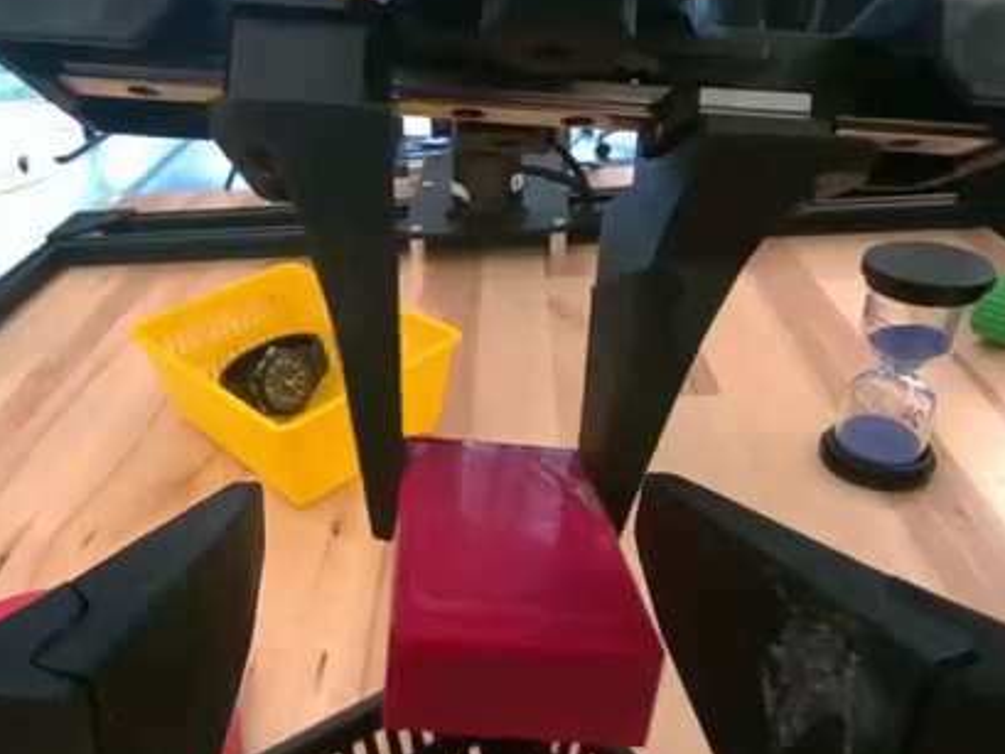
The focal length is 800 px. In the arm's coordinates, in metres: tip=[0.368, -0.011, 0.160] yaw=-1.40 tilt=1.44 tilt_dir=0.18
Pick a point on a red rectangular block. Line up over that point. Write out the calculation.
Red rectangular block: pixel (512, 585)
Where the gripper would land: (465, 559)
Gap right in the image ≈ 0.006 m
Gap up in the image ≈ -0.006 m
Image right, in the arm's axes = (cos(yaw), sin(yaw)) = (cos(-1.40), sin(-1.40)) = (0.170, -0.985)
Image up, in the arm's axes = (-sin(yaw), cos(yaw)) = (0.985, 0.170)
Move = gap right · image right + gap up · image up = 0.006 · (0.170, -0.985) + (-0.006) · (0.985, 0.170) = (-0.005, -0.007) m
Goal = tip + move = (0.368, -0.011) + (-0.005, -0.007) = (0.363, -0.018) m
Distance to move = √((-0.005)² + (-0.007)²) = 0.009 m
Lined up to begin with (within 0.02 m)? 0.009 < 0.02, so yes
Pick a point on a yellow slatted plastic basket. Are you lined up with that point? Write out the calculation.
Yellow slatted plastic basket: pixel (187, 377)
Where the gripper would land: (465, 559)
Gap right in the image ≈ -0.122 m
Gap up in the image ≈ 0.267 m
Image right, in the arm's axes = (cos(yaw), sin(yaw)) = (cos(-1.40), sin(-1.40)) = (0.170, -0.985)
Image up, in the arm's axes = (-sin(yaw), cos(yaw)) = (0.985, 0.170)
Move = gap right · image right + gap up · image up = -0.122 · (0.170, -0.985) + 0.267 · (0.985, 0.170) = (0.242, 0.166) m
Goal = tip + move = (0.368, -0.011) + (0.242, 0.166) = (0.610, 0.155) m
Distance to move = √(0.242² + 0.166²) = 0.293 m
Lined up (within 0.02 m)? 0.293 ≥ 0.02, so no
